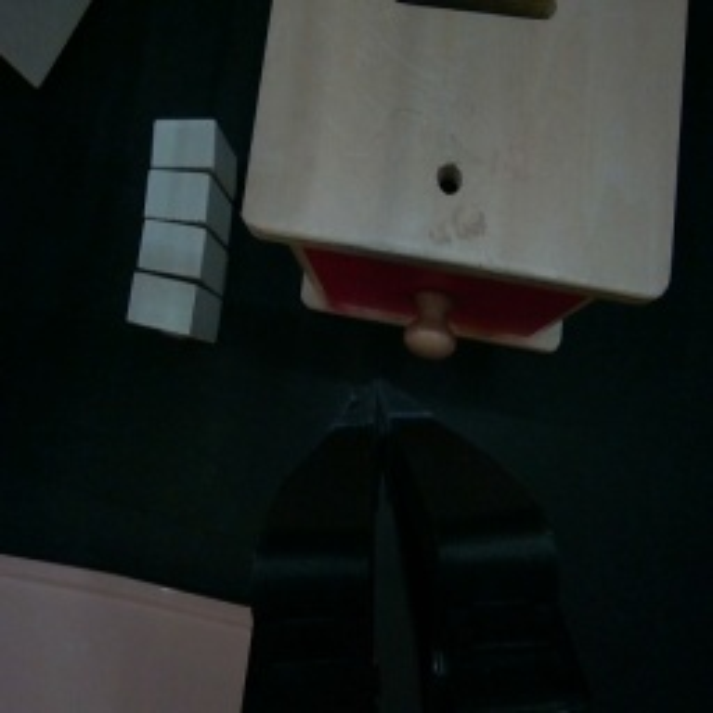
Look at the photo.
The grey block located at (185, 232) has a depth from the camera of 10 in.
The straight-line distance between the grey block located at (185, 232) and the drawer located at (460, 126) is 6 in.
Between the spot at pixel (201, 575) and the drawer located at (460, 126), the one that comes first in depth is the drawer located at (460, 126).
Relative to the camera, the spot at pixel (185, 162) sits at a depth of 10 in.
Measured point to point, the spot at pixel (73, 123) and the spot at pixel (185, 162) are 4 in apart.
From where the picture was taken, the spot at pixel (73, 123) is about 12 in away.
